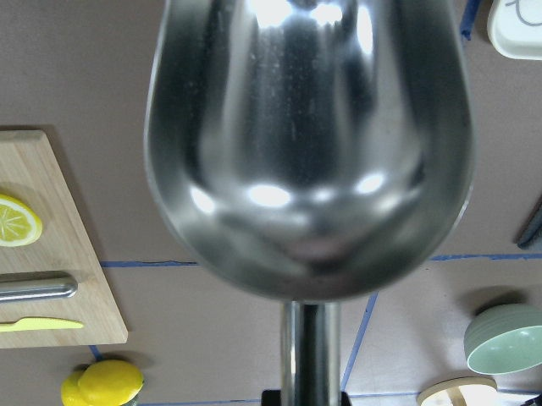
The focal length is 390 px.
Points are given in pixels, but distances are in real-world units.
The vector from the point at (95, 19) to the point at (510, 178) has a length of 402 millimetres.
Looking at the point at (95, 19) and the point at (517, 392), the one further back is the point at (517, 392).
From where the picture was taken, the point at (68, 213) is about 376 millimetres away.
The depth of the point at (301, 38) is 121 millimetres.
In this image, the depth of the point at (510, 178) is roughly 398 millimetres.
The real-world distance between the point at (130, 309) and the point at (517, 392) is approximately 759 millimetres.
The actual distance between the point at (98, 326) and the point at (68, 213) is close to 199 millimetres.
